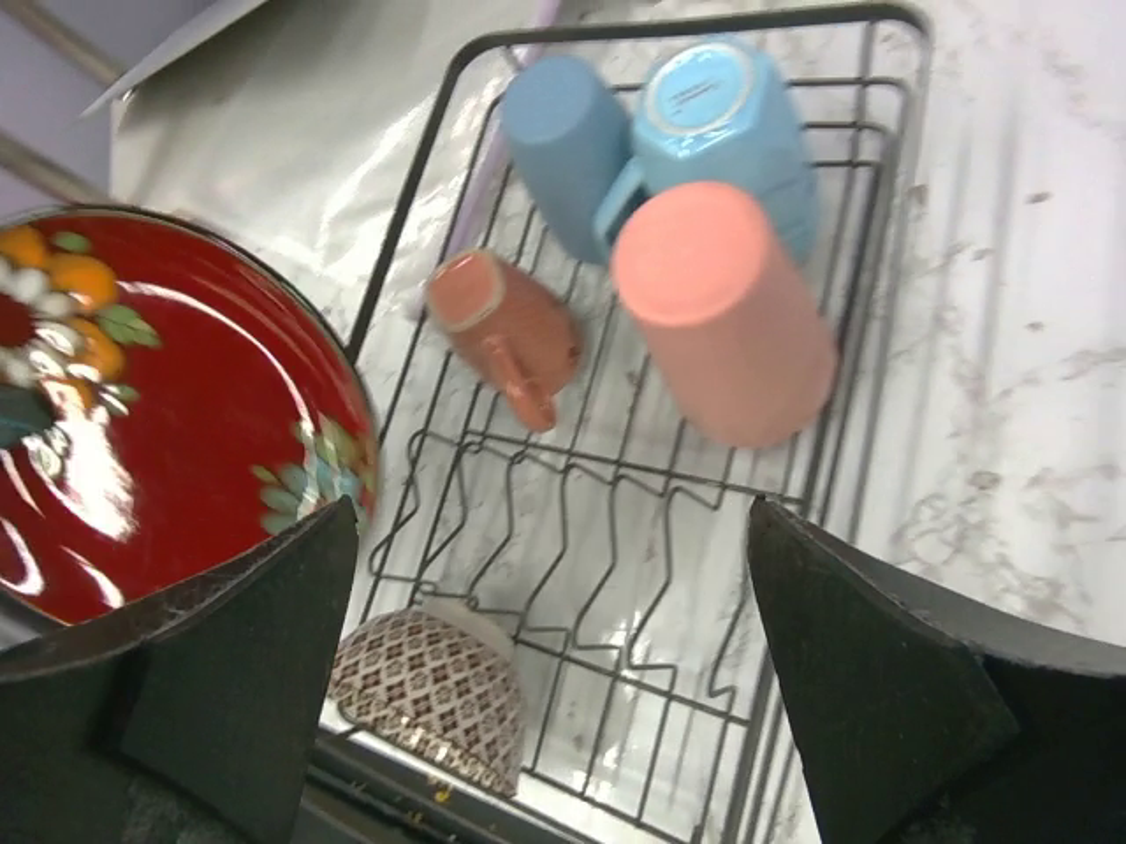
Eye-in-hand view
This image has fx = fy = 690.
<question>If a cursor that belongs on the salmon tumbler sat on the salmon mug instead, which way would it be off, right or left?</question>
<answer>left</answer>
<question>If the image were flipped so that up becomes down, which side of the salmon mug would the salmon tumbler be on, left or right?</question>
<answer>right</answer>
